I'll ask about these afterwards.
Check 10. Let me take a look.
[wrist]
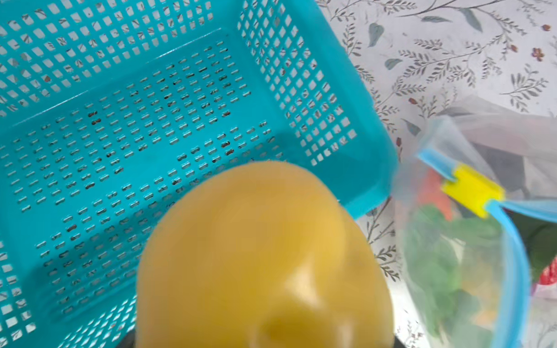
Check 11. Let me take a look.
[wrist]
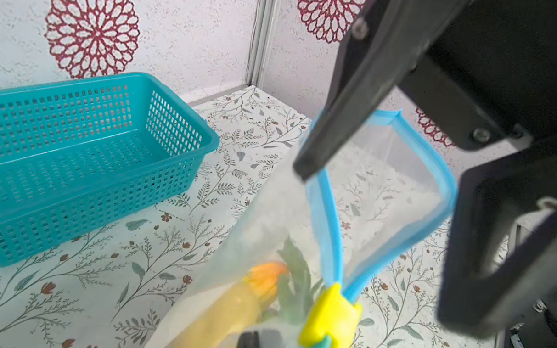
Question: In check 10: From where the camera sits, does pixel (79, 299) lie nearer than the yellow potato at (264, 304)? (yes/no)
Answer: no

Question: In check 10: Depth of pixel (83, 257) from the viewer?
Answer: 28.7 centimeters

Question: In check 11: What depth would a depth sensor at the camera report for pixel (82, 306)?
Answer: 35.5 centimeters

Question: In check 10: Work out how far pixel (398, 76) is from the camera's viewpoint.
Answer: 37.1 centimeters

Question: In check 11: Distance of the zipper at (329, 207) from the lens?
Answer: 11.1 centimeters

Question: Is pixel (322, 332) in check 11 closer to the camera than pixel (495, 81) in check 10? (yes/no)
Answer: yes

